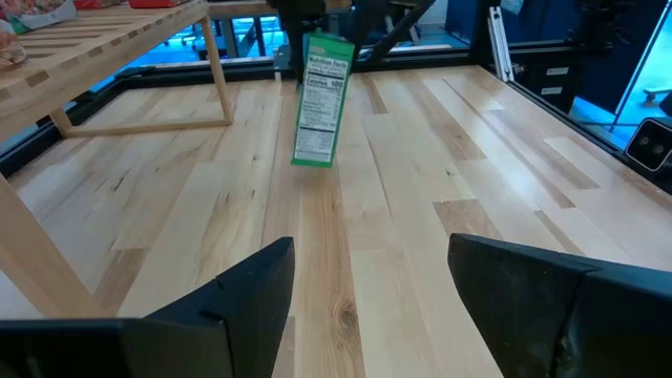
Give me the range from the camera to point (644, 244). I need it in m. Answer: Close to 0.282 m.
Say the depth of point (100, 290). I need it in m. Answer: Its depth is about 0.269 m.
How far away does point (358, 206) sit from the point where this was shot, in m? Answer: Somewhere near 0.340 m.
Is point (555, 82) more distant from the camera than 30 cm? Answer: Yes.
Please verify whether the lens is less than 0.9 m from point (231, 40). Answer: No.
